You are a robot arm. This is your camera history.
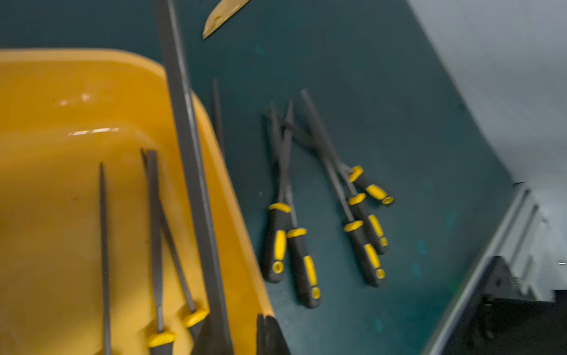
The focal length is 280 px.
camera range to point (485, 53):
524 millimetres
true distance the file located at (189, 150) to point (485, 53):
615 millimetres
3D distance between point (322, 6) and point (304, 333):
363 millimetres
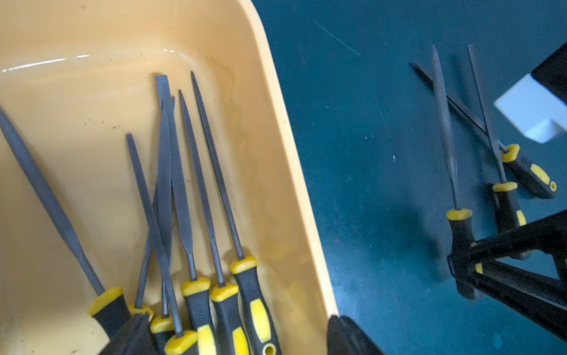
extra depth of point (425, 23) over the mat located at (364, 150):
40 millimetres
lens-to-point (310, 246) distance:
123 millimetres
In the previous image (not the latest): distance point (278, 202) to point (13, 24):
233 millimetres
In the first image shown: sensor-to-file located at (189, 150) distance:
62 millimetres
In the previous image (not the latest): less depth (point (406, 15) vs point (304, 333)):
point (304, 333)
